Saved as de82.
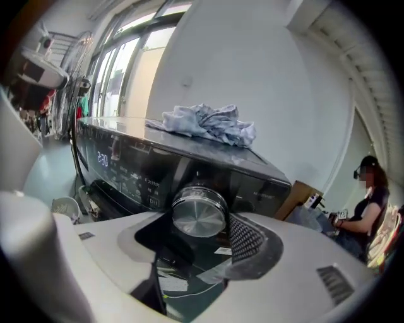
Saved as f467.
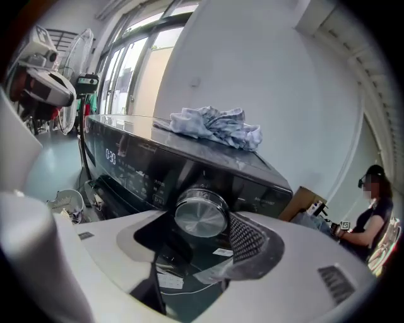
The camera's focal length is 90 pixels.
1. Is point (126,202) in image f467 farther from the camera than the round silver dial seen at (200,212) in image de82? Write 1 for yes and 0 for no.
1
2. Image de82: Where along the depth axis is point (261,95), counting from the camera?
About 23 inches
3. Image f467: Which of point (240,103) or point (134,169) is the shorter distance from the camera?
Point (134,169)
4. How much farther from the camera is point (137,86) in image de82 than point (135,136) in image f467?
39 inches
